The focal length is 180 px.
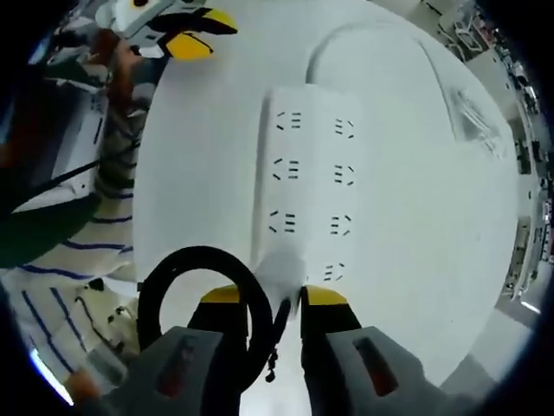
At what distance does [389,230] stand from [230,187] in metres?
0.183

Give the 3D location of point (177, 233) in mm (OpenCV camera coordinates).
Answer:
(-108, 28, 179)

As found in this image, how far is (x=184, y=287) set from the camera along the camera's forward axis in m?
0.185

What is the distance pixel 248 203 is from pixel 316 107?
0.112 m

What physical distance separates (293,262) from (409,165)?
0.594ft

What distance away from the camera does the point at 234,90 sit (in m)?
0.170

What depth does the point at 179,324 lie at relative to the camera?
0.615 feet

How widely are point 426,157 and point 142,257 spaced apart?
0.394 m

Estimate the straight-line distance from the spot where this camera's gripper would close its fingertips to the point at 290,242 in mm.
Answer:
37

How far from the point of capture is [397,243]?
185mm

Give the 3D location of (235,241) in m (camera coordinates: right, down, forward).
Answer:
(-0.041, 0.034, 0.181)

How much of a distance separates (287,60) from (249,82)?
5.8 cm

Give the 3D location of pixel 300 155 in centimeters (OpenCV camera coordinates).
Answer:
(2.1, -4.4, 14.9)

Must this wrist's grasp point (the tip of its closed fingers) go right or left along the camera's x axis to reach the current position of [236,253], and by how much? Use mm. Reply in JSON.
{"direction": "left", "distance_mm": 51}

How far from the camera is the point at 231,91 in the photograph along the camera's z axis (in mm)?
170

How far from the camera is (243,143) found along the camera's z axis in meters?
0.175

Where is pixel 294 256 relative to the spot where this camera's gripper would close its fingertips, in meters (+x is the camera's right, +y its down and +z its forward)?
(0.005, -0.013, 0.026)

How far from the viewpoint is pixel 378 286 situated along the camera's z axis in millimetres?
189

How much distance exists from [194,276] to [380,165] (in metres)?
0.245

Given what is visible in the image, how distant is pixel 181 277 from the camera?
184 millimetres

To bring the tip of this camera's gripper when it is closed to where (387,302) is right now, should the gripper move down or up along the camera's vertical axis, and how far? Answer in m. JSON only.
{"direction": "down", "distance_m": 0.074}

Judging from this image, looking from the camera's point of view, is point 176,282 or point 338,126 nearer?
point 338,126

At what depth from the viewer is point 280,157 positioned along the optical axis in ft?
0.502

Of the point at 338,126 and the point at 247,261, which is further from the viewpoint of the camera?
the point at 247,261
